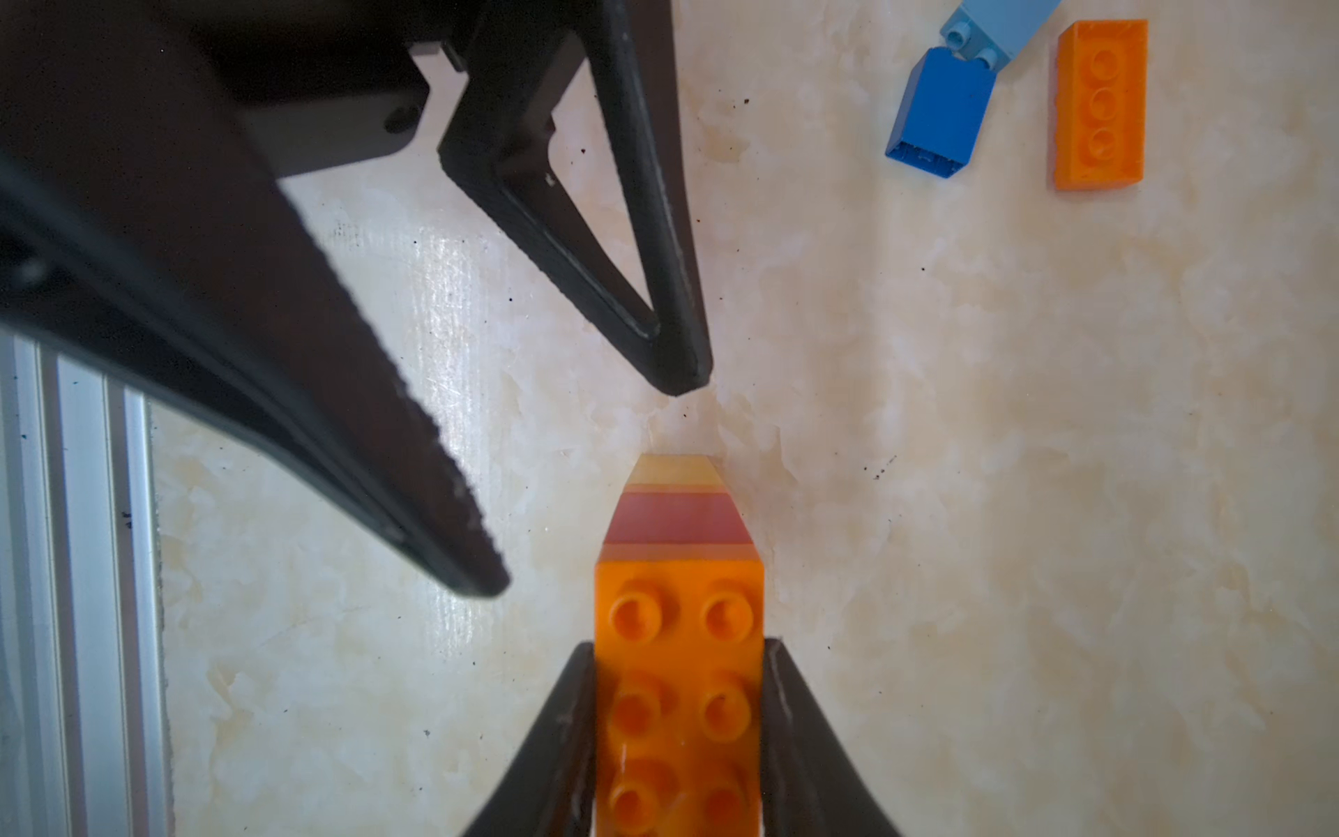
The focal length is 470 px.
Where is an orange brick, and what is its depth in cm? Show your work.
Position in the image: (1104, 47)
Opposite edges: (1056, 103), (1145, 106)
Apparent size = √((1145 − 1056)² + (106 − 103)²) = 89 px
Physical size ≈ 3.8 cm
Distance = focal length × physical size ÷ apparent size = 470 × 3.8 ÷ 89 = 20.1 cm
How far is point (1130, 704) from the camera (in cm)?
23.2
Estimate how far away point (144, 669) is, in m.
0.22
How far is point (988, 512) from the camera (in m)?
0.23
